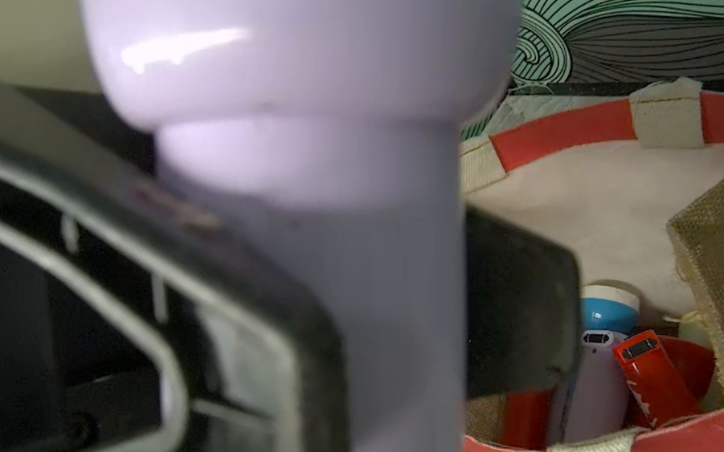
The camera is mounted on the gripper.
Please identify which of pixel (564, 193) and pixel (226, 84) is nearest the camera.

pixel (226, 84)

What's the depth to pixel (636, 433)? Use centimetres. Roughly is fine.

approx. 24 centimetres

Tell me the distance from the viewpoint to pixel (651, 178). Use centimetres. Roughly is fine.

approx. 38 centimetres

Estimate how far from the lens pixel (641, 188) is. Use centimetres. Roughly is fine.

approx. 39 centimetres

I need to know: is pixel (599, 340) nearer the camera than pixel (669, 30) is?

yes

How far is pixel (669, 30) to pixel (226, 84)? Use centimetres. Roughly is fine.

approx. 71 centimetres

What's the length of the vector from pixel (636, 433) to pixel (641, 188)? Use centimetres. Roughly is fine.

approx. 20 centimetres

